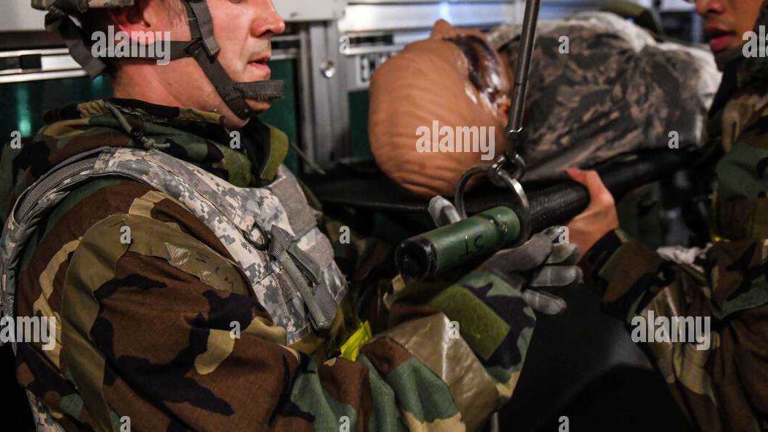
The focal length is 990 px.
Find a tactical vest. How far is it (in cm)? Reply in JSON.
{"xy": [224, 210], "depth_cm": 96.1}
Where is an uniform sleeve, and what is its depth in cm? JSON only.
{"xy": [245, 373], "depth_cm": 85.2}
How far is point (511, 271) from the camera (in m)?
1.021
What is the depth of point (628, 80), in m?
1.389
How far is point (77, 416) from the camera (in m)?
0.891
